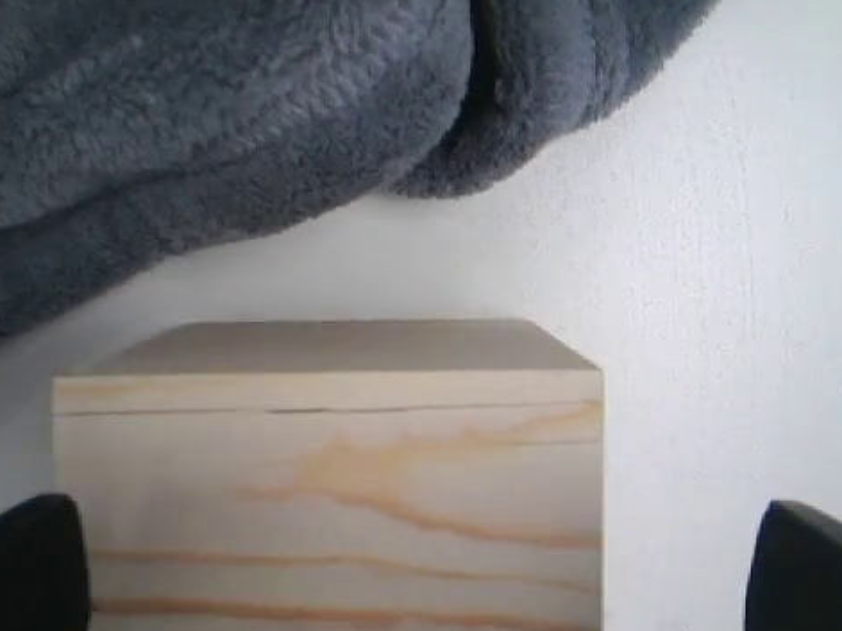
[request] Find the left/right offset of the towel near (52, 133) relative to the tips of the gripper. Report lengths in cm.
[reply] 6.2 cm left.
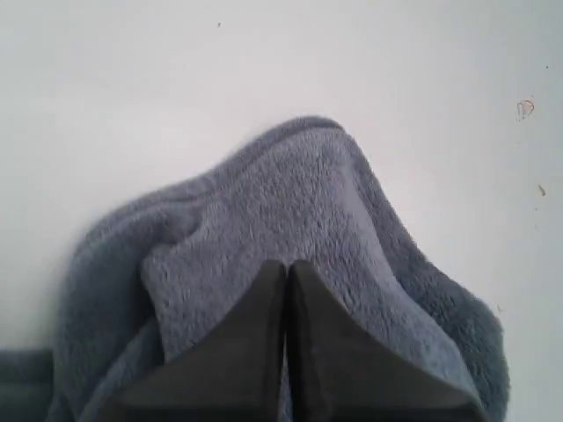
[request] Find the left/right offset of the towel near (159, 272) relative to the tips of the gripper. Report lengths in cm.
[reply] 6.0 cm left.
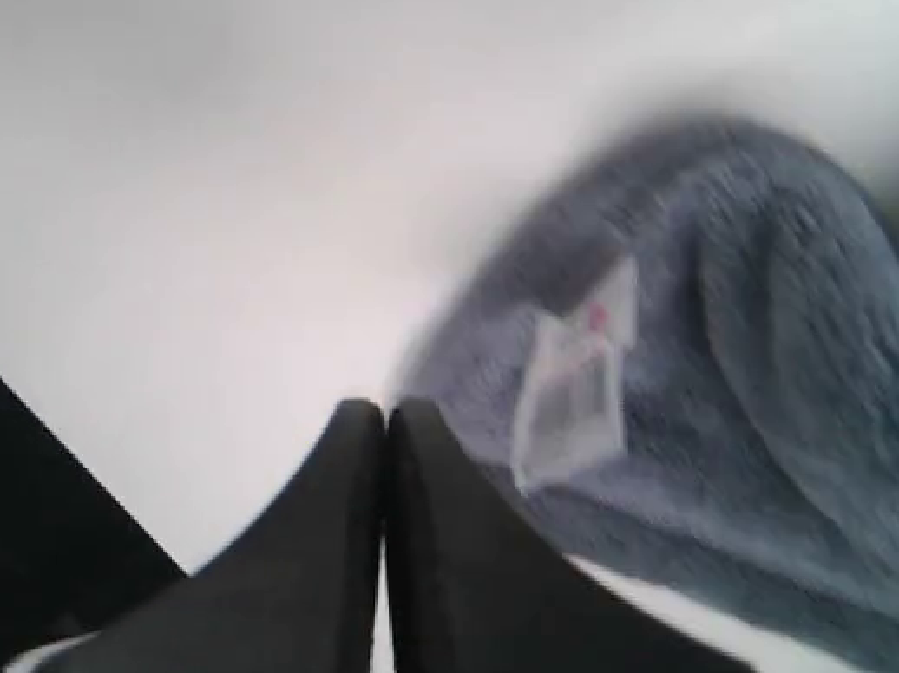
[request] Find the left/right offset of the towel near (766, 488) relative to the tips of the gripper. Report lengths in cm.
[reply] 8.1 cm right.
